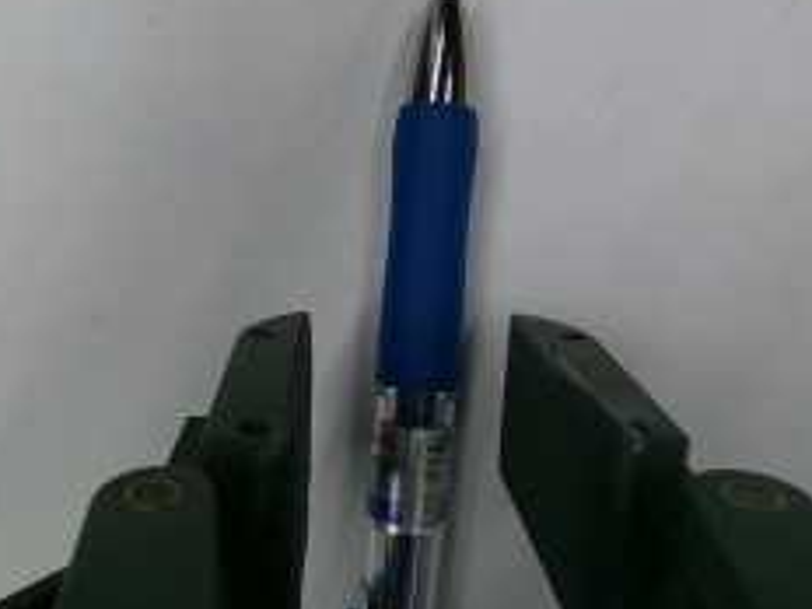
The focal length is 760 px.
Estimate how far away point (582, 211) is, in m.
0.109
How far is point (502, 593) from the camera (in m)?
0.118
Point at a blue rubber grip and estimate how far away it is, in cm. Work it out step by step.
Pixel: (435, 131)
Edges: (417, 391), (438, 108)
Size in pixels = sqrt((438 - 417)^2 + (391 - 108)^2) = 284 px
Real size ≈ 3.9 cm
Depth = focal length * real size / size in pixels = 760 * 3.9 / 284 = 10.4 cm
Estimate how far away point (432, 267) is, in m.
0.106
